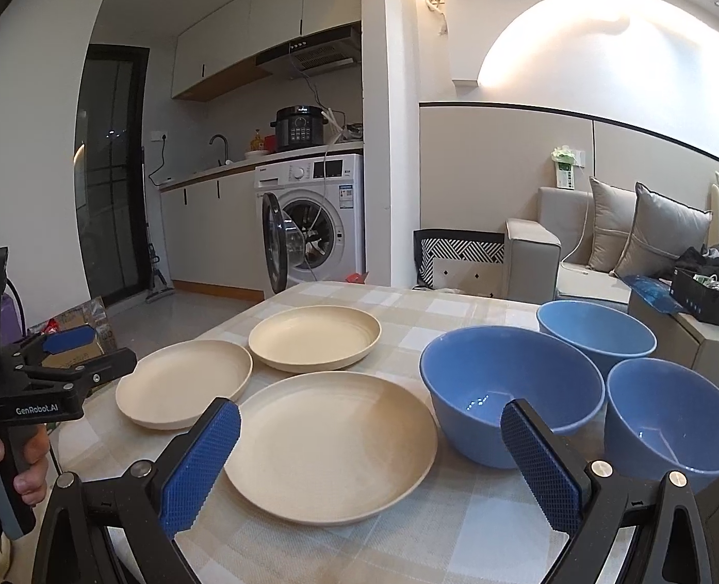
Which of the checked beige tablecloth at (449, 545) or the spot at pixel (460, 261) is the shorter distance from the camera?
Answer:
The checked beige tablecloth at (449, 545).
Guess how far the spot at pixel (511, 521) is from the lens.
Answer:
Approximately 172 mm.
The checked beige tablecloth at (449, 545) to the spot at pixel (238, 179), how far?
Answer:
Approximately 1971 mm.
